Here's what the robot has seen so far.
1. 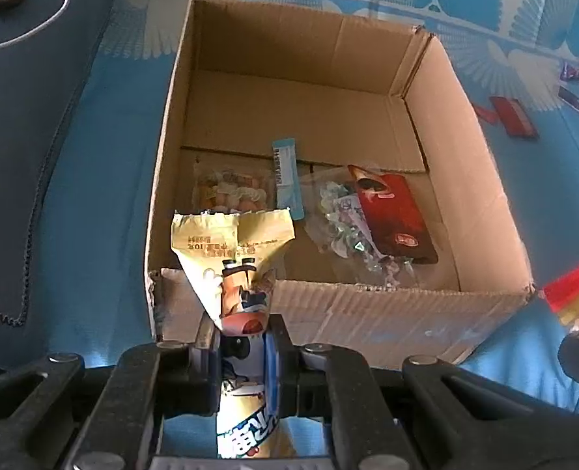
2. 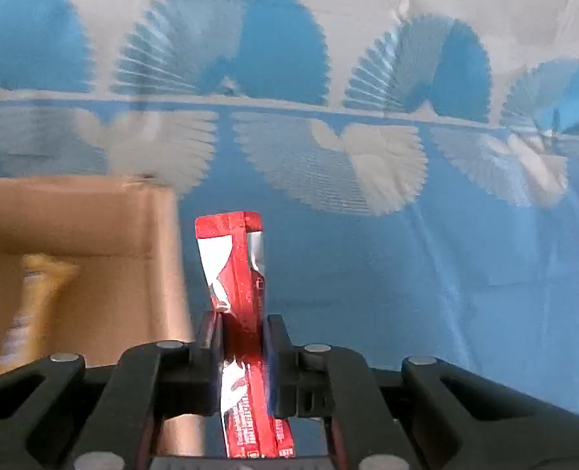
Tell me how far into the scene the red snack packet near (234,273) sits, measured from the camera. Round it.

0.15 m

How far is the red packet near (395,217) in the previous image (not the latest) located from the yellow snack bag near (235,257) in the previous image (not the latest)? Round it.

0.33 m

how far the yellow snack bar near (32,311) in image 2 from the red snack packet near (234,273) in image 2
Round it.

0.29 m

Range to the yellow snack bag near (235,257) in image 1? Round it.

0.14 m

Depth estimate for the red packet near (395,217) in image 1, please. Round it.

0.45 m

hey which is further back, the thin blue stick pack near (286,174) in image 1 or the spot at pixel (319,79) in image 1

the spot at pixel (319,79) in image 1

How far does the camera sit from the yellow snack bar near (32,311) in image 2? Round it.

0.36 m

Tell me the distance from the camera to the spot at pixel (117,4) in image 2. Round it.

0.48 m

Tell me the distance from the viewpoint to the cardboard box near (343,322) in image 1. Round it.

0.34 m

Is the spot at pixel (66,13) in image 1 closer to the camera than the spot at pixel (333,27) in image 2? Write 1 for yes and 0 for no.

1

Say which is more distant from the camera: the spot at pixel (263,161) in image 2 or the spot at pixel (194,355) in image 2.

the spot at pixel (263,161) in image 2

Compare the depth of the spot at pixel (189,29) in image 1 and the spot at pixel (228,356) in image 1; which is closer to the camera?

the spot at pixel (228,356) in image 1

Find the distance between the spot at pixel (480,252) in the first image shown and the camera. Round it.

0.42 m

